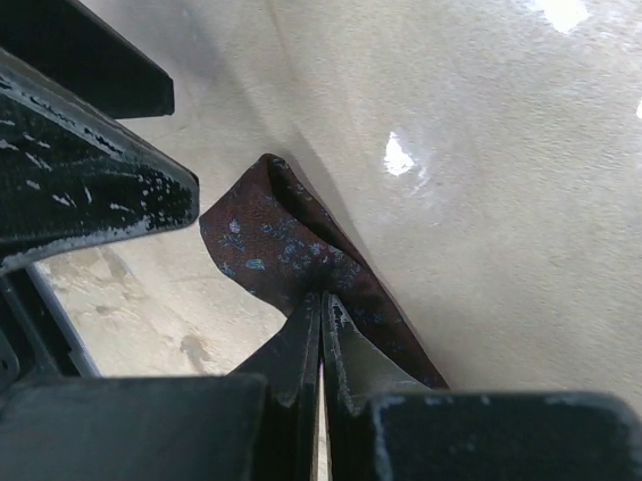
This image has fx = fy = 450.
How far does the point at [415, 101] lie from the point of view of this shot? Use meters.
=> 0.129 m.
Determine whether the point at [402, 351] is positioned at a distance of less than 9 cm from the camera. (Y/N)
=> N.
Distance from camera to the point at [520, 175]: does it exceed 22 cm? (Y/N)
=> N.
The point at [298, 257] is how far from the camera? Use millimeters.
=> 137 mm.
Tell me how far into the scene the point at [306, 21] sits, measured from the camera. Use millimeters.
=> 140 mm.
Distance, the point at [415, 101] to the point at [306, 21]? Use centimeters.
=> 4.4 cm.
